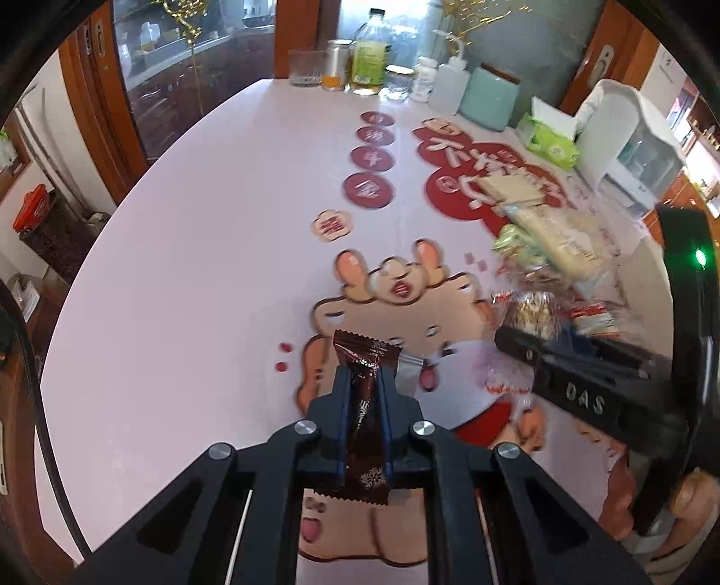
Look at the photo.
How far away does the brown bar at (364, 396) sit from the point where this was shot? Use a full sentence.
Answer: The brown bar at (364, 396) has a depth from the camera of 106 millimetres.
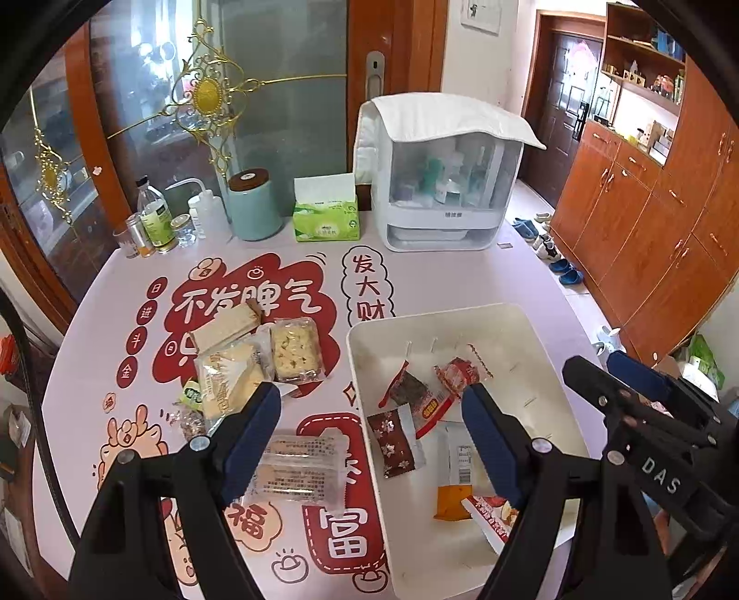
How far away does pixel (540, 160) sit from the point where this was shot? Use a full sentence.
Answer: Pixel (540, 160) has a depth from the camera of 2260 millimetres.
